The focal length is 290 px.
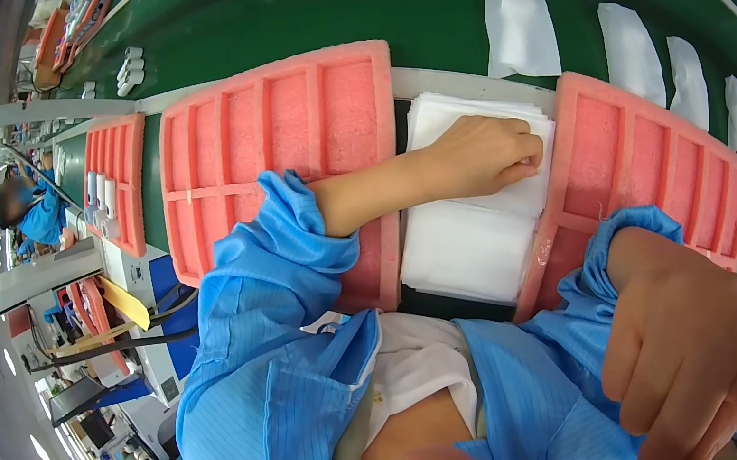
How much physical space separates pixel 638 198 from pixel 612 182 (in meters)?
0.048

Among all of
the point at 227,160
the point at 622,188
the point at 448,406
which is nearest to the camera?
the point at 448,406

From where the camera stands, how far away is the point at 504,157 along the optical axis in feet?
0.731

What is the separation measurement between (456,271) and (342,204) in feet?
0.512

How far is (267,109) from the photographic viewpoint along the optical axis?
0.345 metres

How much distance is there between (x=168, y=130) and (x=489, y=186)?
20.58 inches

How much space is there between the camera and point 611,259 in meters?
0.190

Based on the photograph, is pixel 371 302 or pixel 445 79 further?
pixel 371 302

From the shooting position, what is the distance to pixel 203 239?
17.26 inches

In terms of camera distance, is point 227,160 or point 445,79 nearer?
point 445,79

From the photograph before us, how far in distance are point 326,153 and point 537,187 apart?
0.823 feet

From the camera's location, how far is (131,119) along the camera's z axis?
0.441 metres

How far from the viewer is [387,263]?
33.5 cm

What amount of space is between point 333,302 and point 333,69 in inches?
11.35

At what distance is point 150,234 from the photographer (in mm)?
562

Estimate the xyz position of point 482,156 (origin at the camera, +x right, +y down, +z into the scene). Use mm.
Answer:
(95, -62, 226)

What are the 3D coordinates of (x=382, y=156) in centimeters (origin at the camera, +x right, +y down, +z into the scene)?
(1.5, -8.0, 30.9)

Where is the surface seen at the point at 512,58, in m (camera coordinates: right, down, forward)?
(0.160, -0.193, 0.256)

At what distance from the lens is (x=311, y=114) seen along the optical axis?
1.054 feet

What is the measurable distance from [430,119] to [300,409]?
11.52 inches

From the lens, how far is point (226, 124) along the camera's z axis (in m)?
0.372

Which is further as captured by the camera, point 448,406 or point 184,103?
point 184,103

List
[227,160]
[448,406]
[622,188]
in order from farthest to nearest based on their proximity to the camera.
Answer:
[227,160] > [622,188] > [448,406]
